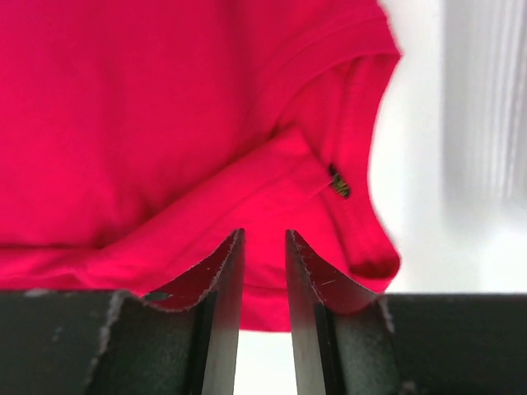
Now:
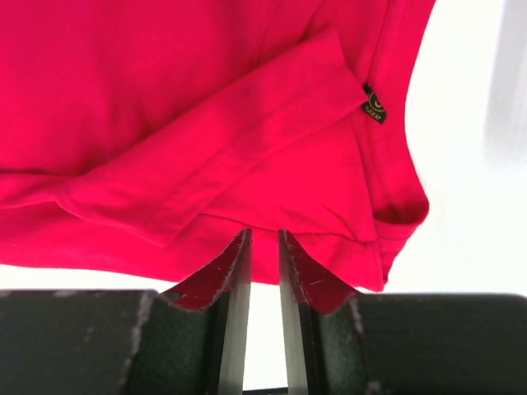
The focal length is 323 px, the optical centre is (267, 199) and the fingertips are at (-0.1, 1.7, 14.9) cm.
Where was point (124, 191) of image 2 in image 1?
[132, 264]
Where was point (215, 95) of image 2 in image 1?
[203, 183]
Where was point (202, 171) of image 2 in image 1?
[197, 243]
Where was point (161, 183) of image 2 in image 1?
[163, 255]
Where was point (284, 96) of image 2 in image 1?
[261, 181]
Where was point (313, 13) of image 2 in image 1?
[279, 114]
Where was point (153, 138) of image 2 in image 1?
[156, 218]
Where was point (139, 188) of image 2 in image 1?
[145, 261]
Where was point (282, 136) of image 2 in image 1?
[263, 211]
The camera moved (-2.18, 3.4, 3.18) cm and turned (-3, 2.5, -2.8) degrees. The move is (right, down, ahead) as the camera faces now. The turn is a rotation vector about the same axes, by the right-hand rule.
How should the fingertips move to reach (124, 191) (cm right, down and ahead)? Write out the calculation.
Match in image 1: (132, 264)
Lens distortion: small
Corrected for the turn = (132, 264) rotated by (3, -2.5, 2.8) degrees = (114, 241)
Disparity in y = 241 − 191 = 50 px
Pixels from centre = 241 − 199 = 42 px
Depth = (focal length × move down − pixels from centre × move ahead) ÷ disparity = (323 × 3.4 − 42 × 3.18) ÷ 50 = (1098.2 − 133.56) ÷ 50 = 964.64 ÷ 50 = 19.3 cm
Right of the camera = (x − centre x) × depth ÷ focal length = (124 − 267) × 19.3 ÷ 323 = -8.5 cm
Down from the camera = (y − centre y) × depth ÷ focal length = (191 − 199) × 19.3 ÷ 323 = -0.5 cm
Offset = (right, down, depth) − fingertips = (-8.5, -0.5, 19.3) − (-0.1, 1.7, 14.9) = (-8.4, -2.2, 4.4) cm
Would the fingertips close on that exact spot? no
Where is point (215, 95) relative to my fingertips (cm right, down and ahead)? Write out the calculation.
Match in image 1: (203, 183)
Lens distortion: small
Corrected for the turn = (203, 183) rotated by (3, -2.5, 2.8) degrees = (189, 162)
Disparity in y = 162 − 95 = 67 px
Pixels from centre = 162 − 199 = -37 px
Depth = (focal length × move down − pixels from centre × move ahead) ÷ disparity = (323 × 3.4 − (-37) × 3.18) ÷ 67 = (1098.2 − (-117.66)) ÷ 67 = 1215.86 ÷ 67 = 18.1 cm
Right of the camera = (x − centre x) × depth ÷ focal length = (215 − 267) × 18.1 ÷ 323 = -2.9 cm
Down from the camera = (y − centre y) × depth ÷ focal length = (95 − 199) × 18.1 ÷ 323 = -5.8 cm
Offset = (right, down, depth) − fingertips = (-2.9, -5.8, 18.1) − (-0.1, 1.7, 14.9) = (-2.8, -7.5, 3.2) cm
Would the fingertips close on that exact spot? no
